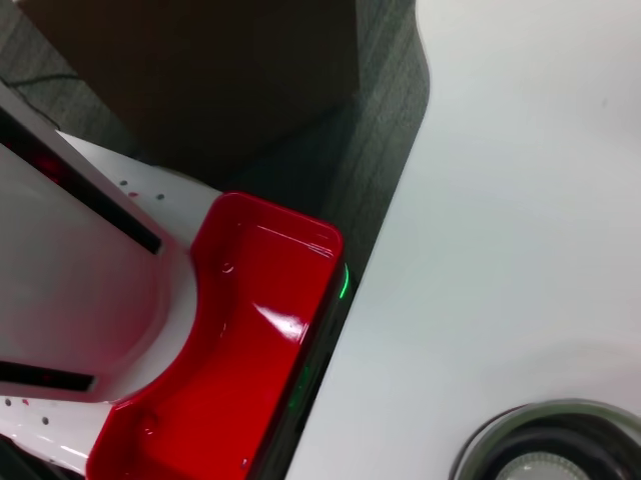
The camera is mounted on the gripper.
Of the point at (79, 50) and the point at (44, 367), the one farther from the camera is the point at (79, 50).
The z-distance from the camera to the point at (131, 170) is eighty-two centimetres.
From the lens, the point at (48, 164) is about forty-four centimetres away.
